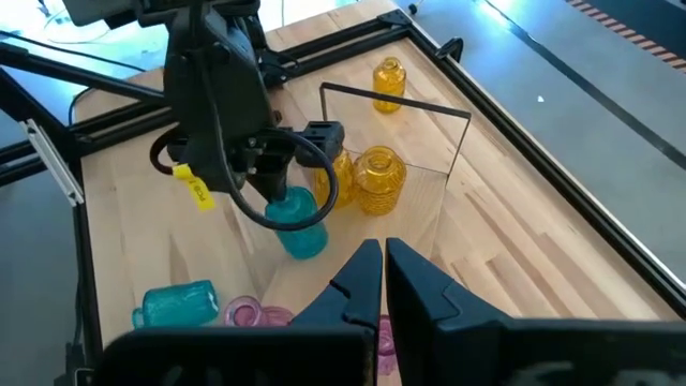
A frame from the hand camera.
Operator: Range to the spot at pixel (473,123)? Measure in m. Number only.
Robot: 0.66
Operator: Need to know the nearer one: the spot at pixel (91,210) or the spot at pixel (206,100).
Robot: spot at pixel (206,100)
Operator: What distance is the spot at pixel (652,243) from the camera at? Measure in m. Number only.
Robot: 1.40
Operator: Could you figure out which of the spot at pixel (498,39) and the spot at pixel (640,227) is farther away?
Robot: spot at pixel (498,39)
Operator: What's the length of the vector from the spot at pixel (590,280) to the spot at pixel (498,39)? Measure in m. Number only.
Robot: 2.02
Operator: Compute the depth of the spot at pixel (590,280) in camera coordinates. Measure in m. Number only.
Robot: 0.50
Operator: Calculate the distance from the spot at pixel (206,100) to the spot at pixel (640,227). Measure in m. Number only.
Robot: 1.80
